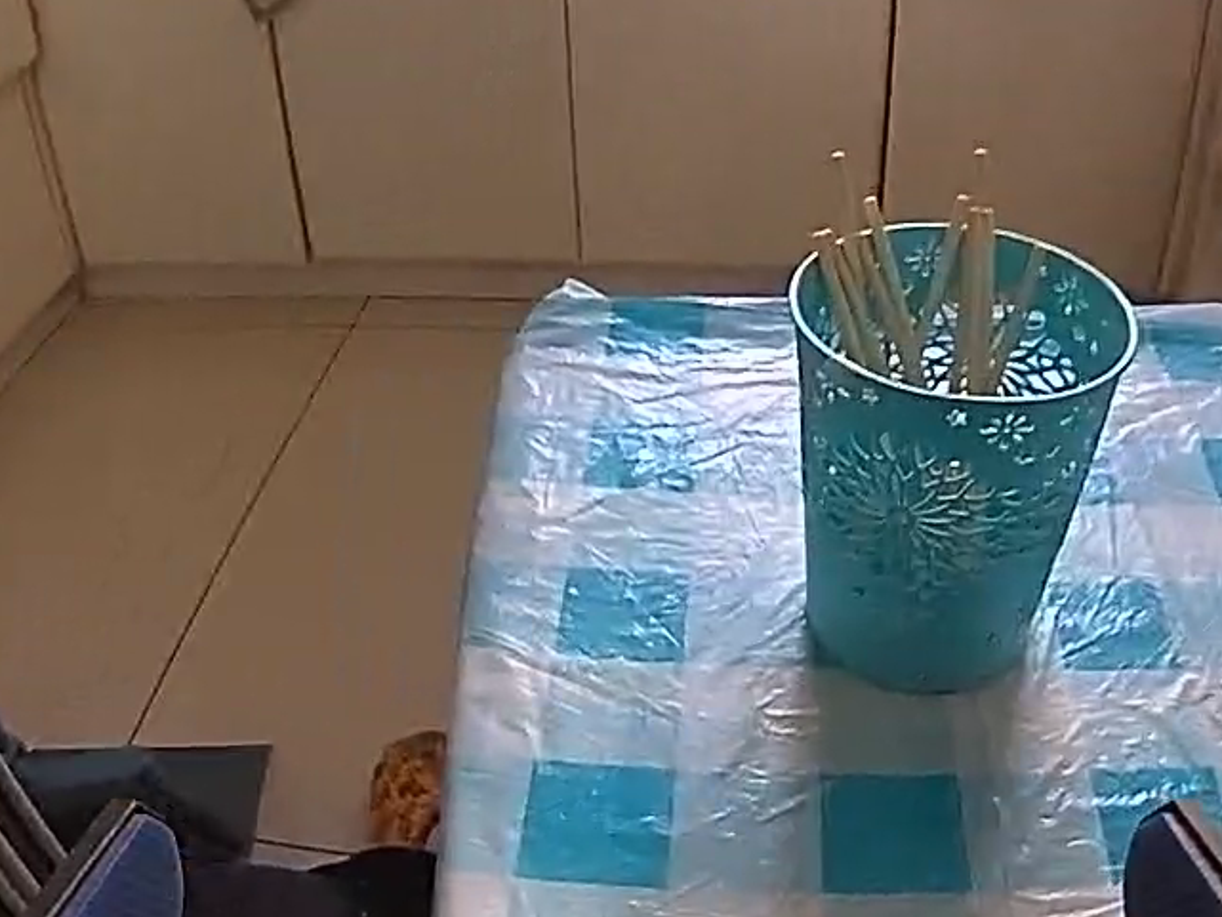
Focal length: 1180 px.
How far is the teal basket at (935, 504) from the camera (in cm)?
44.6
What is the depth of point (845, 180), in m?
1.374
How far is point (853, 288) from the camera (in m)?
0.457
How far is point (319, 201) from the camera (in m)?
1.470
